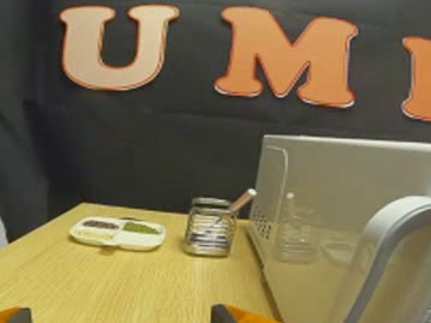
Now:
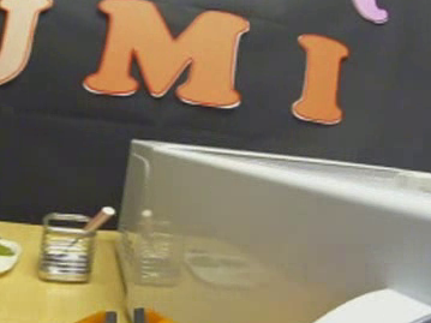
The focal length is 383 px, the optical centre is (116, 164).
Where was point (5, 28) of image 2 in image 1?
[138, 35]
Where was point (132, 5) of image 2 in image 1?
[251, 13]
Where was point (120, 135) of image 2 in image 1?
[253, 131]
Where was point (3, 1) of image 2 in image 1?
[132, 11]
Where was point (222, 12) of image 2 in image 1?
[332, 18]
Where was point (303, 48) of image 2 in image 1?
[407, 50]
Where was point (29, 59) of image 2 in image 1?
[163, 64]
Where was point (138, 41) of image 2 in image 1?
[260, 46]
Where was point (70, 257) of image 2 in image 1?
[210, 237]
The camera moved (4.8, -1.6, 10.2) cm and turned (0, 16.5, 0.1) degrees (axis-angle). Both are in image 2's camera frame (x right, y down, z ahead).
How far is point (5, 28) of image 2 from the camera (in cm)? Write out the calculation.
Match in image 1: (138, 35)
Lens distortion: too large to triangulate
Depth ≈ 81.8 cm
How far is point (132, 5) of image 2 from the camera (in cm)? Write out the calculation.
Match in image 1: (251, 13)
Lens distortion: too large to triangulate
Depth ≈ 82.4 cm
